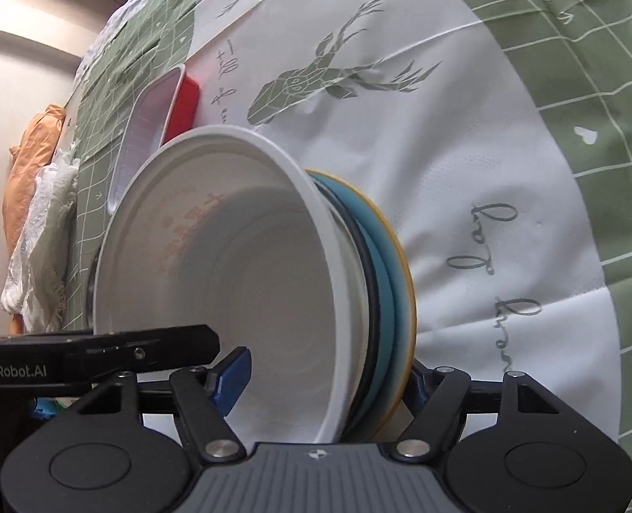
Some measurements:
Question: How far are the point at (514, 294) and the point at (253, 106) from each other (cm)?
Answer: 25.2

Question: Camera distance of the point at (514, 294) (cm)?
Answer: 14.0

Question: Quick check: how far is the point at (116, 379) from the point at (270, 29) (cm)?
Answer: 33.4

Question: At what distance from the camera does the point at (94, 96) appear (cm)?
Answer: 62.2

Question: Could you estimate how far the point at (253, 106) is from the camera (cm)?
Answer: 26.5

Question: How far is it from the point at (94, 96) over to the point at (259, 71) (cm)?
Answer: 68.1

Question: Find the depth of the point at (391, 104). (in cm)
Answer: 19.3

